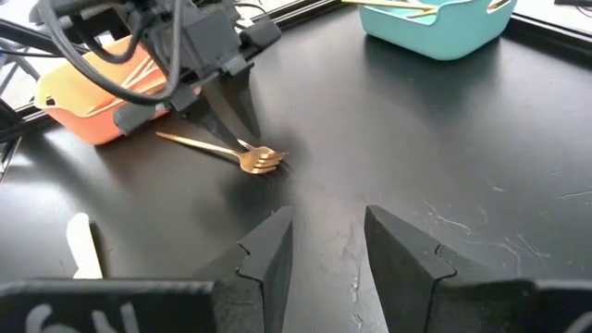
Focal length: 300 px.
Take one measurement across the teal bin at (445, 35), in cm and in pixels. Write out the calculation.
Real size ≈ 18.4 cm
Opposite edges: (364, 30), (502, 30)
Apparent size = 502 - 364 = 138 px
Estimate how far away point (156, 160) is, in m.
0.376
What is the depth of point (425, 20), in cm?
36.9
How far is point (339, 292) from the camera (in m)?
0.223
